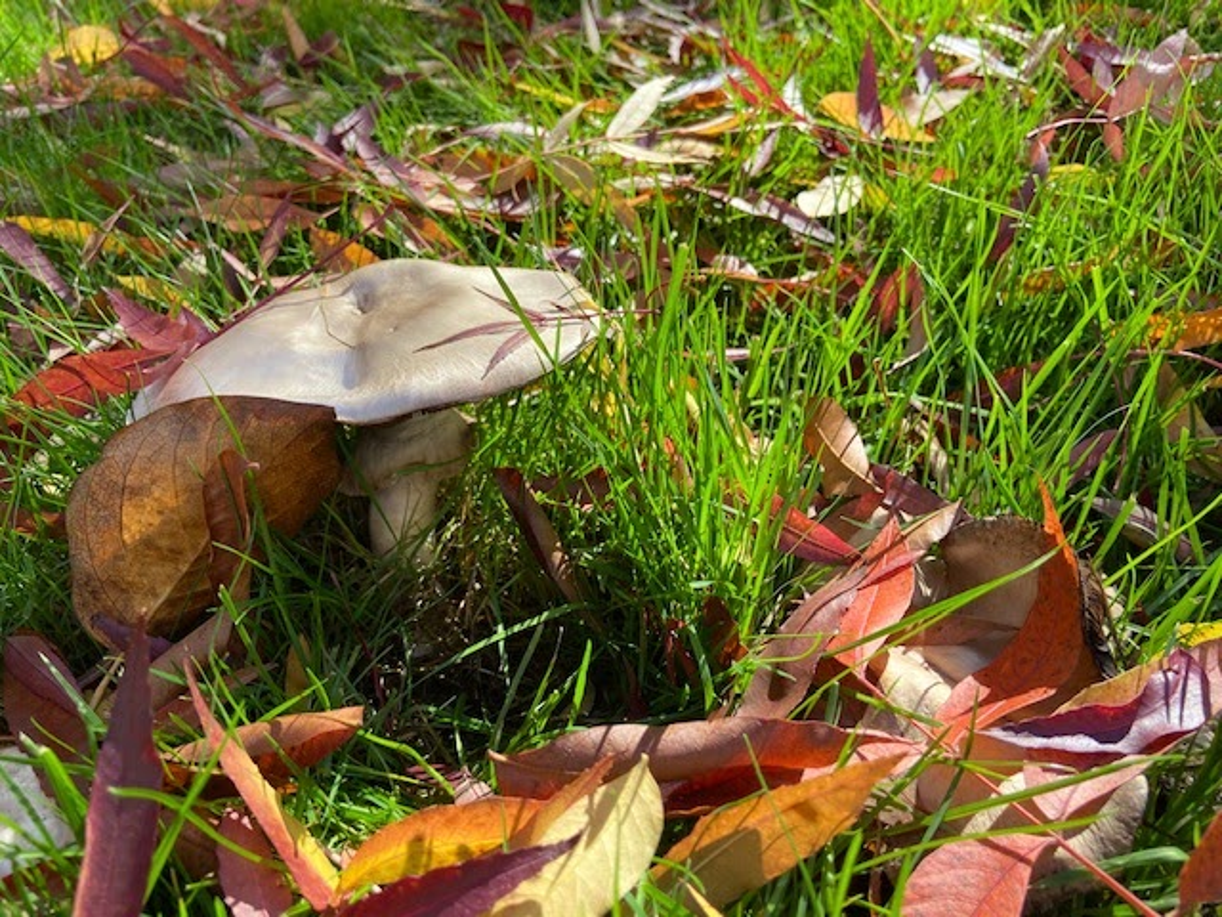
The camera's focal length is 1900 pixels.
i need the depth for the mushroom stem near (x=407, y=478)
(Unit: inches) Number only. 16.1
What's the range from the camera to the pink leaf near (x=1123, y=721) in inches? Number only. 13.3
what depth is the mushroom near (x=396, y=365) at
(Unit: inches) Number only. 14.6
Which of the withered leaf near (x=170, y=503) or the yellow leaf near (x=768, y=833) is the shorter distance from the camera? yellow leaf
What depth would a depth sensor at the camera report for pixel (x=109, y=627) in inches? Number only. 15.1
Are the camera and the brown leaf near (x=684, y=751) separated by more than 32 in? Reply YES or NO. NO.
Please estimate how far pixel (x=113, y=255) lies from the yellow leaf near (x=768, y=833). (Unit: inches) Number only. 11.8
